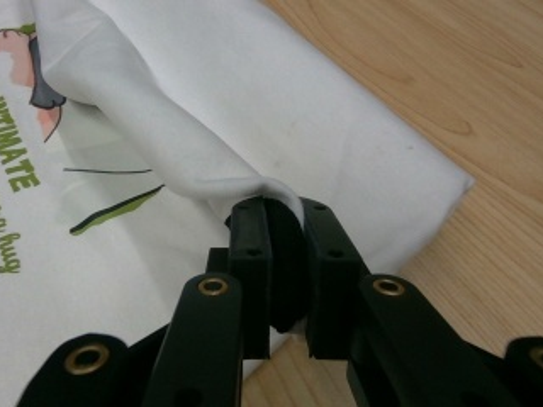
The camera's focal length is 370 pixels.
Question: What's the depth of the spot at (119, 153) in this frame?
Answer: 16.5 cm.

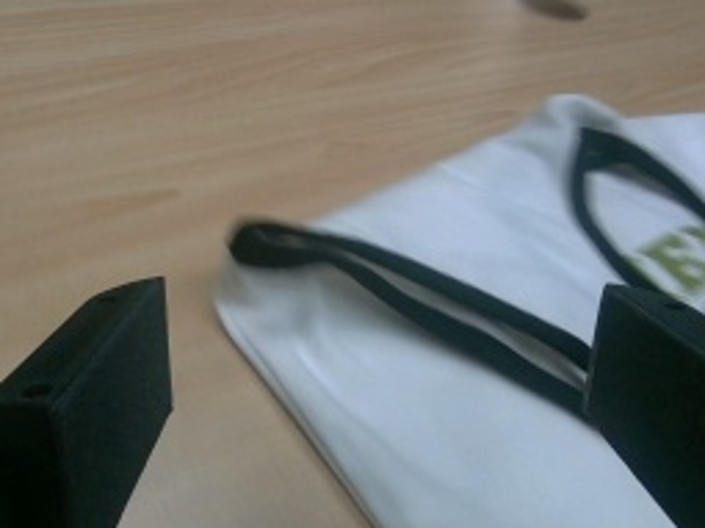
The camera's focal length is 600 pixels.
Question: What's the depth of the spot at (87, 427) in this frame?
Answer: 6.9 cm.

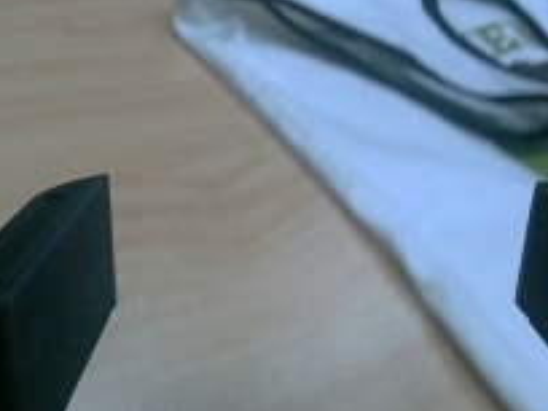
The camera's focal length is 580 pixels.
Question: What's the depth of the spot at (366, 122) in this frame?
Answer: 22.9 cm.

